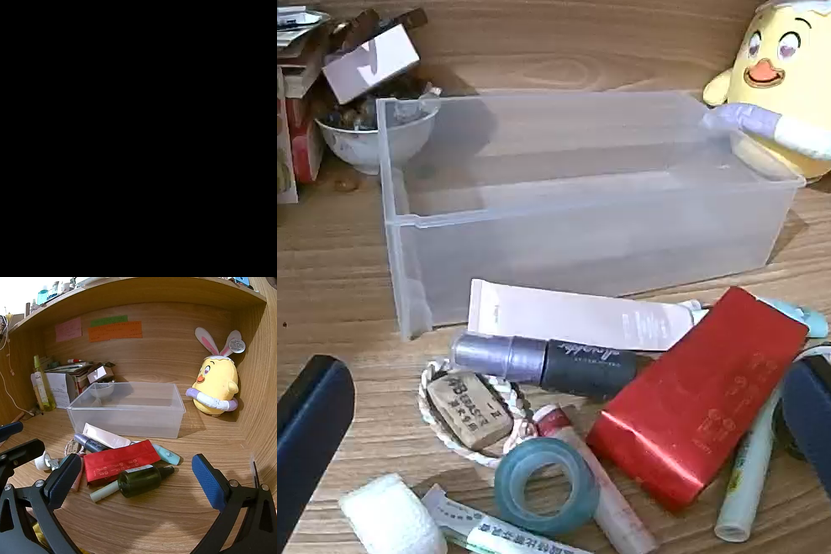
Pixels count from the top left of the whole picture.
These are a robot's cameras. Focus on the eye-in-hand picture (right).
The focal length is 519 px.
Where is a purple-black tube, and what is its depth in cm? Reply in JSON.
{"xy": [544, 364], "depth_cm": 23.0}
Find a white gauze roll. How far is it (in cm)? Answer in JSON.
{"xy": [395, 528], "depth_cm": 14.3}
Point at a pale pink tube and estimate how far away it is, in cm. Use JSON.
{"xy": [578, 318], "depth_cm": 26.2}
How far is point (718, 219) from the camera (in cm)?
30.1
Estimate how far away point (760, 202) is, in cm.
30.9
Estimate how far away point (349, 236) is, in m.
0.334
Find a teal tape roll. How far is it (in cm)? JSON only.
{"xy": [544, 486], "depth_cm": 19.9}
